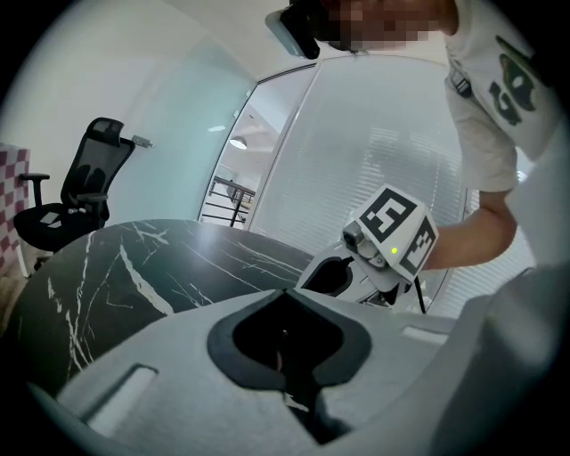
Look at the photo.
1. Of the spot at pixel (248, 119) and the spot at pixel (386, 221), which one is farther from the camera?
The spot at pixel (248, 119).
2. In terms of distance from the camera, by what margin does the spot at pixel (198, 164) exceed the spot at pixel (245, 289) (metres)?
Around 1.01 m.
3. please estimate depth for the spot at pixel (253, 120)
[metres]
Around 2.03 m.
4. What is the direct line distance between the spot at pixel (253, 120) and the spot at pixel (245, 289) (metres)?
Around 2.77 m.
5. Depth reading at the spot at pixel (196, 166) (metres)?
Around 1.24 m.
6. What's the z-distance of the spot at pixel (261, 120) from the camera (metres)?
Around 1.90 m.
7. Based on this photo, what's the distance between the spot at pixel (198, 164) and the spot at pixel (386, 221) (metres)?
Around 1.69 m.
